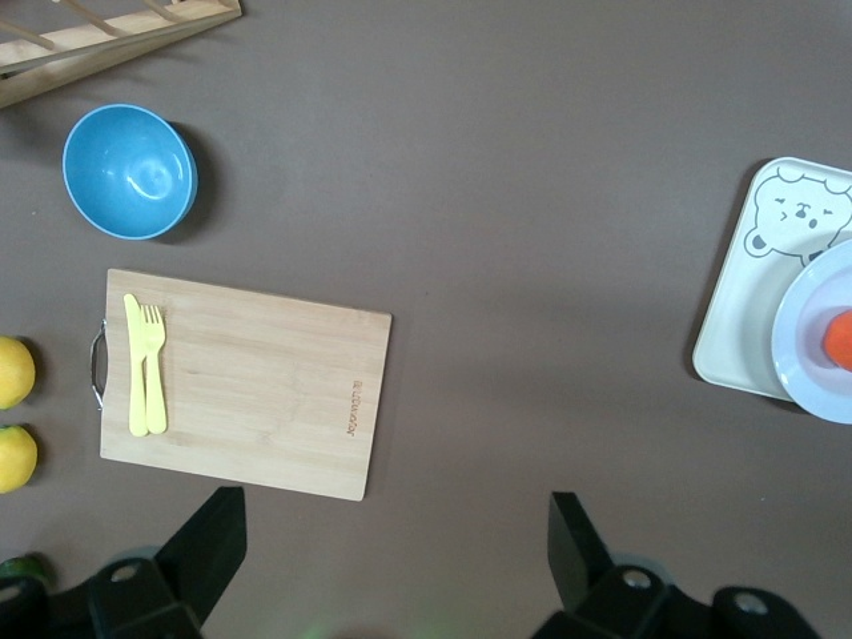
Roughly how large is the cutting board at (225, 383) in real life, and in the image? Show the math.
Actual span ≈ 32.6 cm
Edges: (108, 364), (377, 408)
Apparent span = √((377 - 108)² + (408 - 364)²) = 273 px
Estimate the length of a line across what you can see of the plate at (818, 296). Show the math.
Actual span ≈ 18.4 cm
Edges: (812, 261), (812, 413)
Apparent span = 413 - 261 = 152 px
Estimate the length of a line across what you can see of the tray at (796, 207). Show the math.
Actual span ≈ 26.7 cm
Edges: (739, 389), (816, 164)
Apparent span = √((816 - 739)² + (389 - 164)²) = 238 px
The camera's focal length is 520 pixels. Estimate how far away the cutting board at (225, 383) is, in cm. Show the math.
Distance = focal length × actual span / apparent span = 520 × 32.6 / 273 = 62.1 cm
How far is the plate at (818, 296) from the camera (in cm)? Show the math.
Distance = focal length × actual span / apparent span = 520 × 18.4 / 152 = 62.9 cm
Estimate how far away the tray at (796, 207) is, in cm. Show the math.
Distance = focal length × actual span / apparent span = 520 × 26.7 / 238 = 58.3 cm
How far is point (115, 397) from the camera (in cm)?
62.0
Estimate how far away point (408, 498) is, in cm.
65.4
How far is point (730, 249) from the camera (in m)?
0.587
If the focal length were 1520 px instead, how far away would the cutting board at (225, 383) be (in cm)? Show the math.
Distance = focal length × actual span / apparent span = 1520 × 32.6 / 273 = 181.5 cm
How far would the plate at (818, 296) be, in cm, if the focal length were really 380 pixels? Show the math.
Distance = focal length × actual span / apparent span = 380 × 18.4 / 152 = 46.0 cm
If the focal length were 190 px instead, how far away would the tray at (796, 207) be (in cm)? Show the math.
Distance = focal length × actual span / apparent span = 190 × 26.7 / 238 = 21.3 cm
